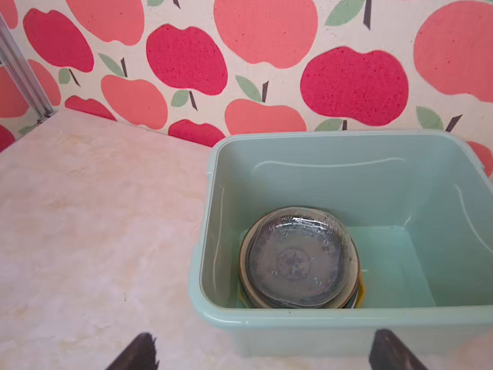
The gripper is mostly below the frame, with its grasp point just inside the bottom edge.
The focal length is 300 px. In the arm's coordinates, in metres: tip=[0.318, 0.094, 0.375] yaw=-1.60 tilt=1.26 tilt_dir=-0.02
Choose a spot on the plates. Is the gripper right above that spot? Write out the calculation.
Plates: pixel (298, 264)
Going straight down, the gripper lands: below the picture
Error right in the picture ~ 0.052 m
Error up in the picture ~ 0.207 m
Picture right, in the arm's axes = (cos(yaw), sin(yaw)) = (cos(-1.60), sin(-1.60)) = (-0.029, -1.000)
Picture up, in the arm's axes = (-sin(yaw), cos(yaw)) = (1.000, -0.029)
Move = error right * picture right + error up * picture up = 0.052 * (-0.029, -1.000) + 0.207 * (1.000, -0.029) = (0.205, -0.058) m
Target = tip + move = (0.318, 0.094) + (0.205, -0.058) = (0.523, 0.036) m
Distance to move = sqrt(0.205**2 + (-0.058)**2) = 0.213 m
Lined up (within 0.02 m)? 0.213 >= 0.02, so no
